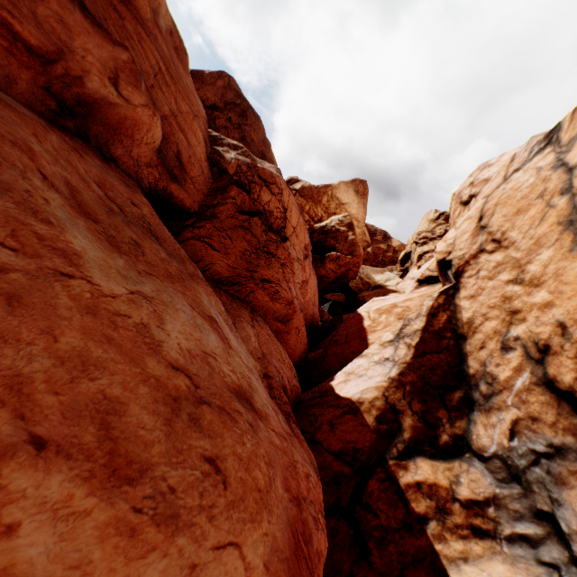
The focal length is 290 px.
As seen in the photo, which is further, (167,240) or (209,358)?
(167,240)

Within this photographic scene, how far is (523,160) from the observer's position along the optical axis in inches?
482

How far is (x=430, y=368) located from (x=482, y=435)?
279cm

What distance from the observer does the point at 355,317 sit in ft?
64.5

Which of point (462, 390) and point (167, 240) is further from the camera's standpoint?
point (462, 390)

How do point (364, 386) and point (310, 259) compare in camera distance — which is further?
point (310, 259)

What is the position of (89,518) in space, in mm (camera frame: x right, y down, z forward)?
(-2413, 2796, 3502)

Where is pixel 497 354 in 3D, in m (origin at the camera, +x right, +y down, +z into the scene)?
(7.76, 2.46, 10.73)

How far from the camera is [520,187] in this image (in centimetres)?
1164

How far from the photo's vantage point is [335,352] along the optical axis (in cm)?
1809

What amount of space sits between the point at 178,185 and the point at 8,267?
12397 mm

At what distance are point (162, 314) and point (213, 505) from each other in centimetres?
351

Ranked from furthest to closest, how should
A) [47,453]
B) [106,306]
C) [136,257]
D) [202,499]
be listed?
[136,257] > [106,306] > [202,499] > [47,453]

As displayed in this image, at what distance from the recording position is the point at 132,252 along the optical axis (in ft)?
23.2

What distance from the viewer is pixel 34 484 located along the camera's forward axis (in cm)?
328

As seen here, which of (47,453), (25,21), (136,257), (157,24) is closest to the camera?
(47,453)

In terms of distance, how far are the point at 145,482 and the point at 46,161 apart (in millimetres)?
7198

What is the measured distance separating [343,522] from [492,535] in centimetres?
458

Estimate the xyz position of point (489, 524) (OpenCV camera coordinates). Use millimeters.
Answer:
(6351, 7431, 9094)

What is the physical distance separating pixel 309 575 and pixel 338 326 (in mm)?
16765

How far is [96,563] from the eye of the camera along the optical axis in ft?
11.3

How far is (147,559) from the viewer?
3.66 metres

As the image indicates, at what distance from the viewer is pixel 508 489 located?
9.33 metres
